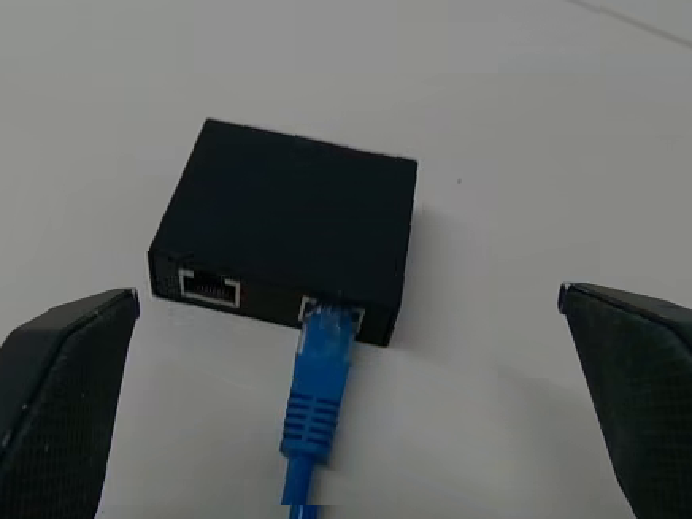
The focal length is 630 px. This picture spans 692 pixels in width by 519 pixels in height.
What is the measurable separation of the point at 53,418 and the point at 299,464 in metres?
0.073

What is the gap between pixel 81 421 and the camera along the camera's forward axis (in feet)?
0.241

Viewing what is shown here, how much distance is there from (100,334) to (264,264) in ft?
0.194

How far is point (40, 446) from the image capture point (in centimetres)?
6.2

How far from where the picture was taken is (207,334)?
0.509ft

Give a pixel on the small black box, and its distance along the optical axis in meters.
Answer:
(286, 227), 0.145 meters

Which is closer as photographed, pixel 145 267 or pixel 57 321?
pixel 57 321

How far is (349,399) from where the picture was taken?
0.495 ft

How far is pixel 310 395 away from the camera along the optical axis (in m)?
0.134

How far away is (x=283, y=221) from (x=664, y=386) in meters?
0.089

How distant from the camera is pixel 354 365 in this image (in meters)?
0.157

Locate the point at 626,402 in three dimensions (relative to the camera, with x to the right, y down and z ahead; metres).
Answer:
(0.037, 0.019, 0.087)

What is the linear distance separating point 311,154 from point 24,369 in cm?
10.5

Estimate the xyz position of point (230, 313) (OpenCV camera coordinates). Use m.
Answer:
(-0.028, 0.013, 0.152)

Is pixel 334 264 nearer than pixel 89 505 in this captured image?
No

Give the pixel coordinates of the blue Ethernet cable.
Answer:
(313,418)

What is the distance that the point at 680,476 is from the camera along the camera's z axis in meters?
0.075

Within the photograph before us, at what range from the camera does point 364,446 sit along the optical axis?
0.144m
